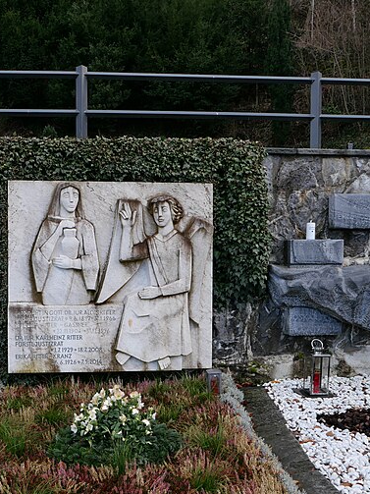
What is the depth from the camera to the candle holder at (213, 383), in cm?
572.7
